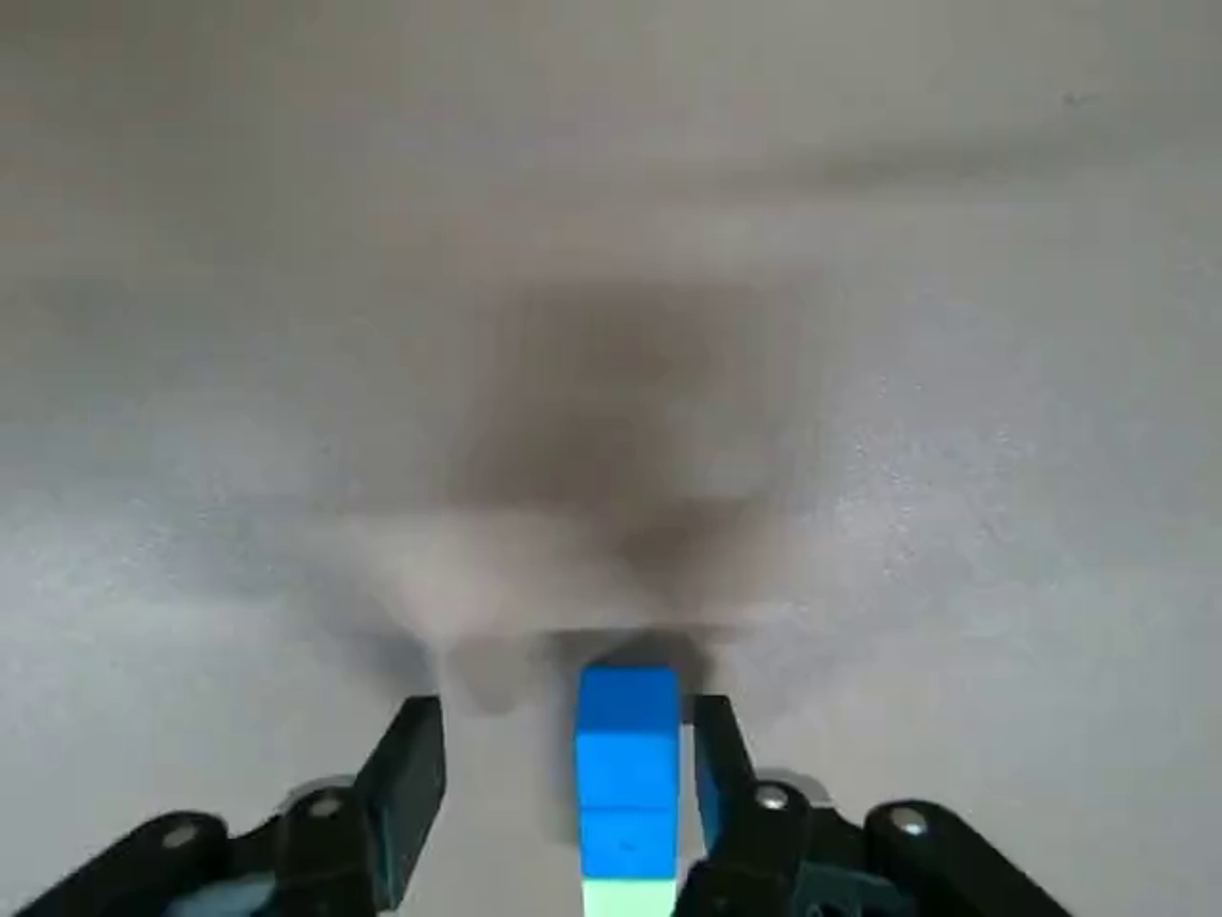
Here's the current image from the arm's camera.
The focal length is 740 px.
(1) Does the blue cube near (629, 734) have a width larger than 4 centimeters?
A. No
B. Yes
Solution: A.
